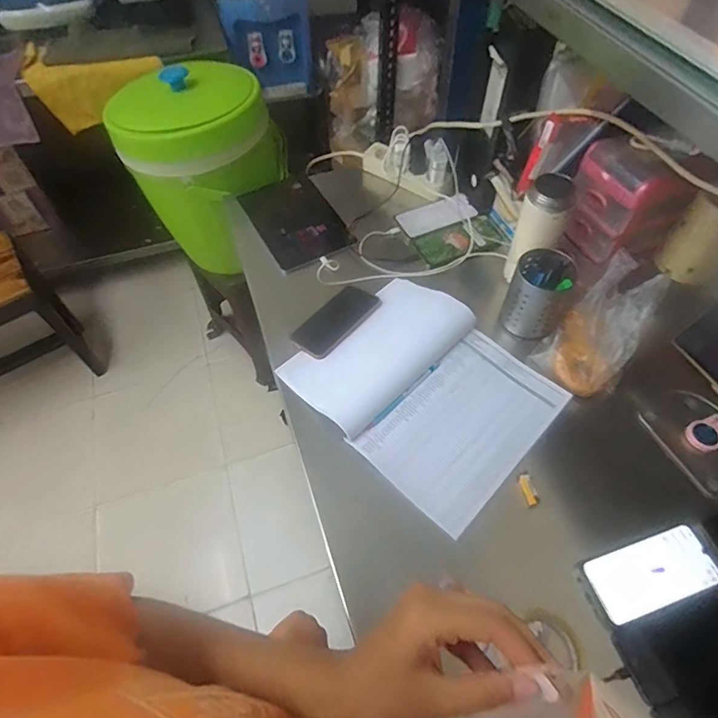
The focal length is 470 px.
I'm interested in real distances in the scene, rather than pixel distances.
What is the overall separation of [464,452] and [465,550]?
0.14m

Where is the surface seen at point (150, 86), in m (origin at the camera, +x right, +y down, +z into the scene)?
(-0.433, -0.567, 0.983)

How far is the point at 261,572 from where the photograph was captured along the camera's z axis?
1.27 m

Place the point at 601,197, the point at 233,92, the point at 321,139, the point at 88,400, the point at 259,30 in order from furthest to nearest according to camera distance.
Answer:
the point at 321,139 → the point at 88,400 → the point at 259,30 → the point at 233,92 → the point at 601,197

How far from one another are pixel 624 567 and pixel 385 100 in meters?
1.25

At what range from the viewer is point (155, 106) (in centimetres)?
99.0

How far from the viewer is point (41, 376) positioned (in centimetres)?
155.3

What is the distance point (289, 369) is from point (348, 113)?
107.7 centimetres

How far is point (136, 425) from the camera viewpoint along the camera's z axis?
1.61 metres

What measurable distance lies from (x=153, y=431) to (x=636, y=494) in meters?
1.45

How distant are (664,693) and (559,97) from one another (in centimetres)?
82.5

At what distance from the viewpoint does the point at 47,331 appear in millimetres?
1676

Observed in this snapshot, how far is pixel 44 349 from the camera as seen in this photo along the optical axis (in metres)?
1.57

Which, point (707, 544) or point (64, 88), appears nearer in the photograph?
point (707, 544)

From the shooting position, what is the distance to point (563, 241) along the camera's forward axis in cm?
83.3

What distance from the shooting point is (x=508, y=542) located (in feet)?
2.13

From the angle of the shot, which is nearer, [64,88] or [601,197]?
[601,197]

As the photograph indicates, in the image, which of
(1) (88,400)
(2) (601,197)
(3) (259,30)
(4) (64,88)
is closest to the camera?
(2) (601,197)

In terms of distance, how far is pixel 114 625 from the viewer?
28.7 centimetres

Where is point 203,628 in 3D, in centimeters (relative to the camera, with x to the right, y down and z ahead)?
(-11.6, 20.2, 35.8)

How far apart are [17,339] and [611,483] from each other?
6.086 feet

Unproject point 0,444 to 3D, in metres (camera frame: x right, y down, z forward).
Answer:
(-1.100, 0.262, 1.475)
